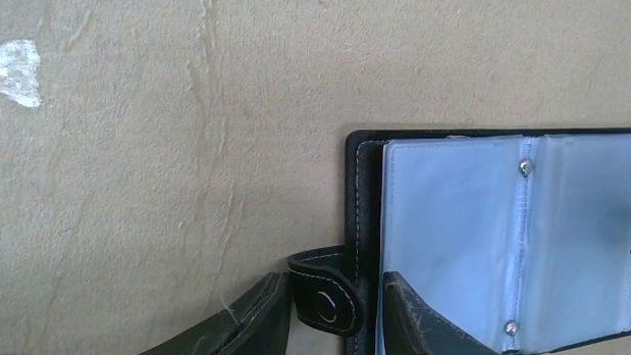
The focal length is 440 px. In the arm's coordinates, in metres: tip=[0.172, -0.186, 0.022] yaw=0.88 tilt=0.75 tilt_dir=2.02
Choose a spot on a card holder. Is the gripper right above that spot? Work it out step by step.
Card holder: at (503, 213)
Where the gripper would land: (335, 281)
Gap right in the picture ≈ 0.071 m
Gap up in the picture ≈ 0.019 m
Picture right, in the arm's axes = (cos(yaw), sin(yaw)) = (cos(0.88), sin(0.88)) = (0.637, 0.771)
Picture up, in the arm's axes = (-sin(yaw), cos(yaw)) = (-0.771, 0.637)
Move = gap right * picture right + gap up * picture up = 0.071 * (0.637, 0.771) + 0.019 * (-0.771, 0.637) = (0.031, 0.067) m
Goal = tip + move = (0.172, -0.186) + (0.031, 0.067) = (0.203, -0.119) m
Distance to move = sqrt(0.031^2 + 0.067^2) = 0.074 m
Lined up (within 0.02 m)? 0.074 >= 0.02, so no
